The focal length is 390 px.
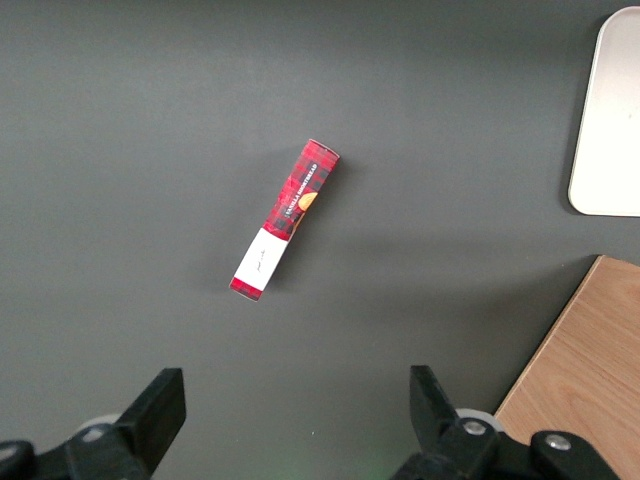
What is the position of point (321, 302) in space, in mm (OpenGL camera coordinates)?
(-2, -88, -596)

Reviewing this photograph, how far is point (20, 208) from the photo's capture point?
559 mm

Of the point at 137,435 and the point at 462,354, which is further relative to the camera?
the point at 462,354

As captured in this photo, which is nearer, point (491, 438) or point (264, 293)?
point (491, 438)

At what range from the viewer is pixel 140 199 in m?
0.557

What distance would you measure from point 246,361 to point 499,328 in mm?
406

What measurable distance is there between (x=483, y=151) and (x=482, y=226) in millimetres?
108

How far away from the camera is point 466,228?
0.571 metres

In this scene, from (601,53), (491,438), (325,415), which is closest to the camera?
(491,438)

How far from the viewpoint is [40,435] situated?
0.652 meters

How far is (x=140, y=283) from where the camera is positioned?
1.924ft

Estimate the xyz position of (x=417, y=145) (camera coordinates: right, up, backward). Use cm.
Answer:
(13.2, 14.0, -54.2)

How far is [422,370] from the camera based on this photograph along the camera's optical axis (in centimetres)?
13.3

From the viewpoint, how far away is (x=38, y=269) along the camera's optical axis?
1.901ft

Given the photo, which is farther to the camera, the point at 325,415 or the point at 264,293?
the point at 325,415

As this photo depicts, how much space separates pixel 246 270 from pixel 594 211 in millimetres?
508

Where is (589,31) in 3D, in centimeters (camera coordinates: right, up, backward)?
(35.0, 28.1, -50.8)

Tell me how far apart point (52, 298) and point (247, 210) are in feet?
1.095

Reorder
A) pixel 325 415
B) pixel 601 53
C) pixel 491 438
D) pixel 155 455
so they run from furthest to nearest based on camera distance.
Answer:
pixel 325 415
pixel 601 53
pixel 155 455
pixel 491 438

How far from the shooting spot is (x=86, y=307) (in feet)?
1.951

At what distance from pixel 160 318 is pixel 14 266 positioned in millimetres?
226

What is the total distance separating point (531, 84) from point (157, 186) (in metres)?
0.538

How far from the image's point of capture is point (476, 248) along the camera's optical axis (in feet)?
1.900
